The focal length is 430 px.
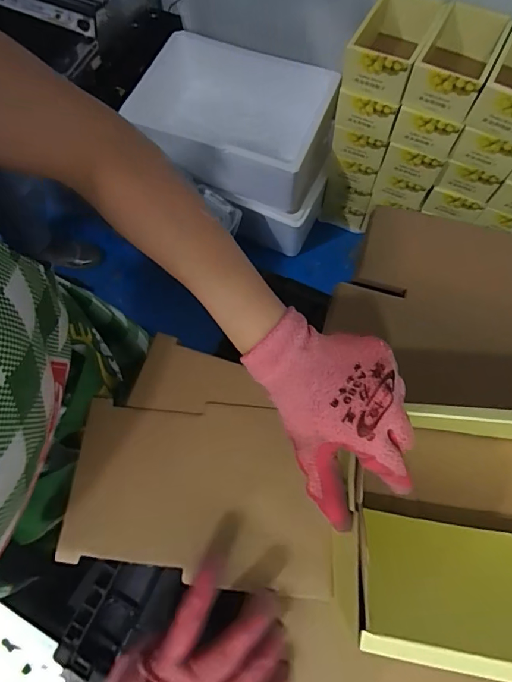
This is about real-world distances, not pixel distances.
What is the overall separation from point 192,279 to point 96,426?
193mm

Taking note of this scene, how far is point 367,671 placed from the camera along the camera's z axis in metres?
0.356

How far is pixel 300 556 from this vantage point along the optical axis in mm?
366

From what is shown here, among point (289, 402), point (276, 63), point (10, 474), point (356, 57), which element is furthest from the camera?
point (276, 63)

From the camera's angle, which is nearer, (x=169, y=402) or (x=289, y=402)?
(x=289, y=402)

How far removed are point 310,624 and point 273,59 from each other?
4.605 feet

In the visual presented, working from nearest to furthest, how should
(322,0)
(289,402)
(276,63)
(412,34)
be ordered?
(289,402) → (412,34) → (322,0) → (276,63)

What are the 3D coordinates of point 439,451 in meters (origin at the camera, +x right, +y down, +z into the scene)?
(0.153, 0.085, 0.381)

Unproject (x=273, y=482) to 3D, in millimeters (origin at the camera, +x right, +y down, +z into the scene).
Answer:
(14, 111, 381)

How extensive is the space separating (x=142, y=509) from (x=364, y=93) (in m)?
0.953

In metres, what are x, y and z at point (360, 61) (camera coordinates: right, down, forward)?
(0.222, -0.601, 0.846)

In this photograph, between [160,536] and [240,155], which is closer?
[160,536]

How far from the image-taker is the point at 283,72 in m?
1.273

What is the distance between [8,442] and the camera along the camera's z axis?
20.7cm

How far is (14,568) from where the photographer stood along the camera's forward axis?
0.461m

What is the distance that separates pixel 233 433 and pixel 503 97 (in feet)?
2.808

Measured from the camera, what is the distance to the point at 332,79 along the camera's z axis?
1196 mm

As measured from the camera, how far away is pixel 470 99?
2.687 ft

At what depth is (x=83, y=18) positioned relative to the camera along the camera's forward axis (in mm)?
1084

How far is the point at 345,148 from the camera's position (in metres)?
1.093

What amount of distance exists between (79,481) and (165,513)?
0.080m

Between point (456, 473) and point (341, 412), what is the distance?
0.566 feet

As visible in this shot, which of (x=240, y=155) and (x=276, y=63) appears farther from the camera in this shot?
(x=276, y=63)
